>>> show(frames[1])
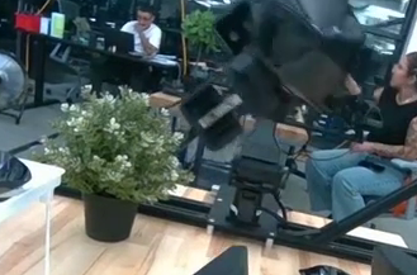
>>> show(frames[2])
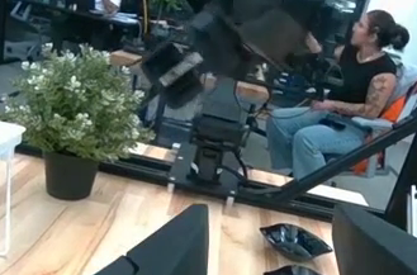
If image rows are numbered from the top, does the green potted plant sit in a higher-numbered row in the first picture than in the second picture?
yes
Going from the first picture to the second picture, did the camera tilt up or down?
down
